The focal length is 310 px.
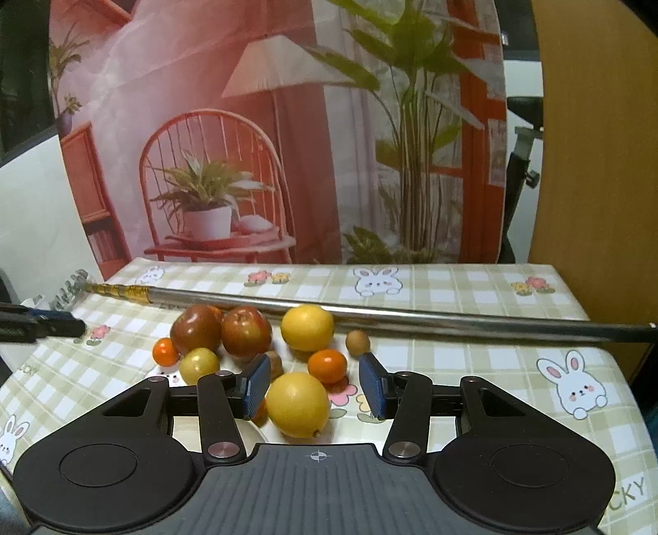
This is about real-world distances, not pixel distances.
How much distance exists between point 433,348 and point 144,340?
39.3 cm

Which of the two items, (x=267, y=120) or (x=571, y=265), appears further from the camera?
(x=267, y=120)

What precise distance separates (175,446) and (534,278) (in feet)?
1.719

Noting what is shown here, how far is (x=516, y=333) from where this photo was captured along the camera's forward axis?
298mm

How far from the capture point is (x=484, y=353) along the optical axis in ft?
0.994

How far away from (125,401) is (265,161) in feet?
2.106

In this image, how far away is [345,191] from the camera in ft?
2.116

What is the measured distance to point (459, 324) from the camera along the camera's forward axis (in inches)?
12.64

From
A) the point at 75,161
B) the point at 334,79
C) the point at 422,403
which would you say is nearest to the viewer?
the point at 422,403

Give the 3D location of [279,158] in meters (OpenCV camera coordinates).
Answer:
(-0.080, -0.280, 0.624)

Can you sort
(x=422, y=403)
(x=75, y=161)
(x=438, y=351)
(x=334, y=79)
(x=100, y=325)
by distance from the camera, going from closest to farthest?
(x=422, y=403), (x=438, y=351), (x=100, y=325), (x=334, y=79), (x=75, y=161)

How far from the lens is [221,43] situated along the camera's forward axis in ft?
1.581

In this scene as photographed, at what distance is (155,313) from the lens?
458 mm

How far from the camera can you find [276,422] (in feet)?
0.790

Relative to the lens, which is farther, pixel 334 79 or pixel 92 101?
pixel 92 101

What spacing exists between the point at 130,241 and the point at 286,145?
560 mm

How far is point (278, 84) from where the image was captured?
53.0cm

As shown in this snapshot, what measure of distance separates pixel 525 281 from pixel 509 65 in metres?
0.934

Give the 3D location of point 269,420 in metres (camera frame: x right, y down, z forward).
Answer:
(-0.046, 0.128, 0.275)

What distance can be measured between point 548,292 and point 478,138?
1.147ft

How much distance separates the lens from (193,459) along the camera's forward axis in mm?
55

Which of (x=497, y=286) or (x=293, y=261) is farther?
(x=293, y=261)

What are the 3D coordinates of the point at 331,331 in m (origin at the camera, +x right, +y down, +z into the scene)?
(0.017, 0.047, 0.334)
